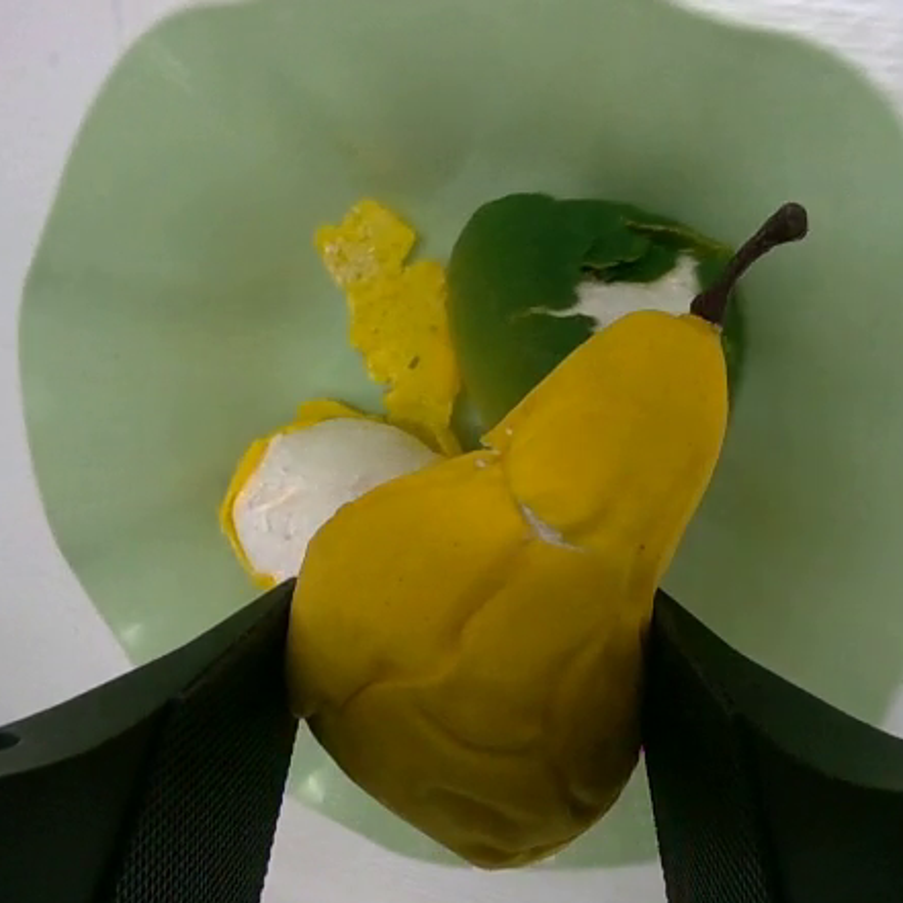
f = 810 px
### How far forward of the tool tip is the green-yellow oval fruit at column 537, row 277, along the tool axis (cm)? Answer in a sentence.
The approach-axis offset between the TCP and the green-yellow oval fruit at column 537, row 277 is 6.5 cm.

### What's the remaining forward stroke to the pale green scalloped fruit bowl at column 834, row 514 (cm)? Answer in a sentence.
Looking down the gripper's axis, the fingertips are behind the pale green scalloped fruit bowl at column 834, row 514 by 3.6 cm.

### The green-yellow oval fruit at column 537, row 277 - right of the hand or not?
yes

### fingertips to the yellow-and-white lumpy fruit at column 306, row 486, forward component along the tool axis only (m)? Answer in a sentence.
Measured along the approach axis, the fingertips are short of the yellow-and-white lumpy fruit at column 306, row 486 by 0.051 m.

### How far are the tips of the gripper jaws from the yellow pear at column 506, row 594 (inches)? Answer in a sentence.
The distance from the fingertips to the yellow pear at column 506, row 594 is 1.6 in.

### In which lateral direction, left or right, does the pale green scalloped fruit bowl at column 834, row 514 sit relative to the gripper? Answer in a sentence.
The side of the gripper that the pale green scalloped fruit bowl at column 834, row 514 is on is the right.

